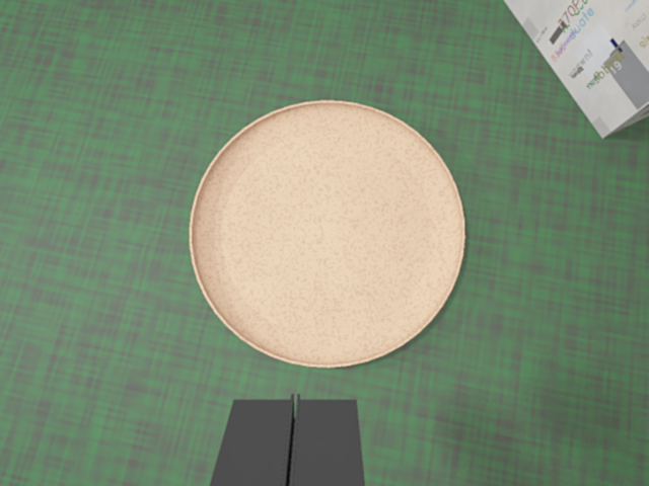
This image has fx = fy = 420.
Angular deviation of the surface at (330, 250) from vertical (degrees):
90°
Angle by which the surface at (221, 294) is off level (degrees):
27°
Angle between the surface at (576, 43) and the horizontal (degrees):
90°
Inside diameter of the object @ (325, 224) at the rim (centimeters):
18 cm
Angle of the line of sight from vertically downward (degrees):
13°
